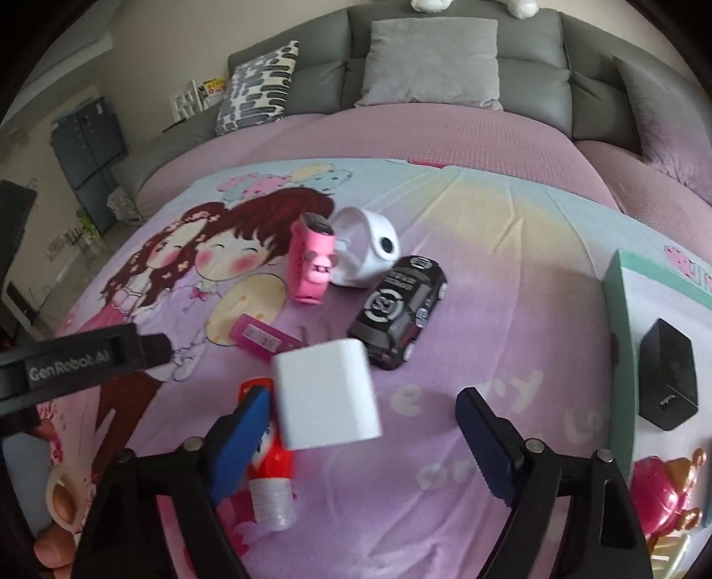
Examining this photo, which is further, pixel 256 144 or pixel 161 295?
pixel 256 144

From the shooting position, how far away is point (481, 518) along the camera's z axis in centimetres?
8.3

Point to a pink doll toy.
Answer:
(663,495)

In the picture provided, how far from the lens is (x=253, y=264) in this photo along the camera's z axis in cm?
20.8

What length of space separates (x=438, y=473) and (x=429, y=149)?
0.389 metres

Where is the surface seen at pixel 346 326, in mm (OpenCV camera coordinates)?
(-8, 7, 158)

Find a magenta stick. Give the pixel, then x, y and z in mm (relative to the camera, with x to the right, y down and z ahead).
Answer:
(263, 339), at (-57, 14, 152)

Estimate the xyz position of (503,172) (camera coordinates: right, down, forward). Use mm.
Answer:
(179, -179, 278)

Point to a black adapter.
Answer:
(667, 374)

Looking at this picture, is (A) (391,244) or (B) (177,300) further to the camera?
(B) (177,300)

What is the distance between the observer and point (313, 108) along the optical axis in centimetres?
81.2

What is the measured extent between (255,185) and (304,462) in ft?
1.099

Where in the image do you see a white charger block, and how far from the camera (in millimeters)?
(327,393), 105 millimeters

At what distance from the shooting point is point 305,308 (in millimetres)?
172

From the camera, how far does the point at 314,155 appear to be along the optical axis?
0.394 m

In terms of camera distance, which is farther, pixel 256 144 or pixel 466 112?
pixel 256 144

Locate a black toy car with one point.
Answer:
[401, 309]

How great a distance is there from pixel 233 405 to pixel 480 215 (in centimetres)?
22.4

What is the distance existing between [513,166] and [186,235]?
0.424m

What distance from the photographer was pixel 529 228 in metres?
0.180

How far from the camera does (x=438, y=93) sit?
514 mm

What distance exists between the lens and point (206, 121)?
0.973m

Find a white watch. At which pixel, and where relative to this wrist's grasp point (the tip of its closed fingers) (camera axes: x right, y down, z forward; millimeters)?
[369, 250], offset (3, -71, 13)
